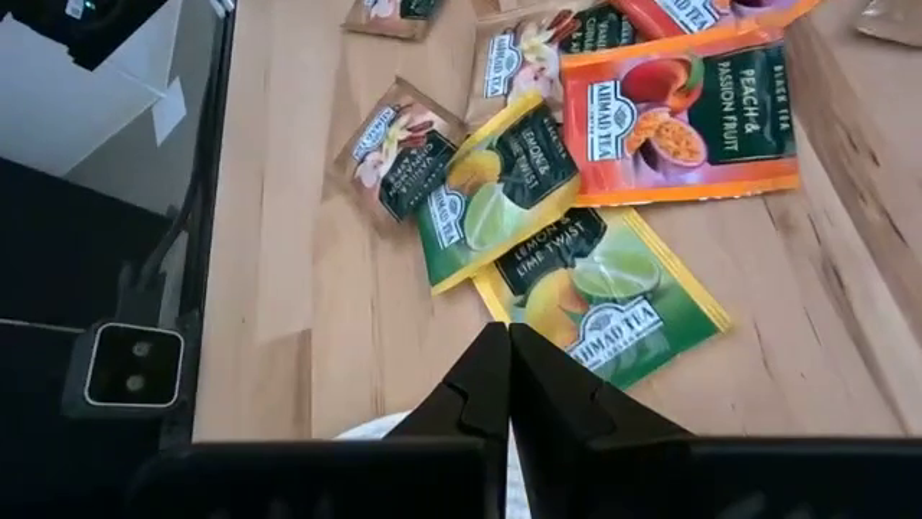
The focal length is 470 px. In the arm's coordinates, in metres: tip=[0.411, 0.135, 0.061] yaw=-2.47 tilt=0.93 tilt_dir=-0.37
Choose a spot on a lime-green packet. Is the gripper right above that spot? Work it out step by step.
Lime-green packet: at (602, 293)
Going straight down, the gripper lands at: (602, 375)
Gap right in the image ≈ 0.004 m
Gap up in the image ≈ 0.026 m
Image right, in the arm's axes = (cos(yaw), sin(yaw)) = (cos(-2.47), sin(-2.47)) = (-0.783, -0.622)
Image up, in the arm's axes = (-sin(yaw), cos(yaw)) = (0.622, -0.783)
Move = gap right · image right + gap up · image up = 0.004 · (-0.783, -0.622) + 0.026 · (0.622, -0.783) = (0.013, -0.023) m
Target = tip + move = (0.411, 0.135) + (0.013, -0.023) = (0.424, 0.112) m
Distance to move = √(0.013² + (-0.023)²) = 0.026 m
Lined up (within 0.02 m)? 0.026 ≥ 0.02, so no
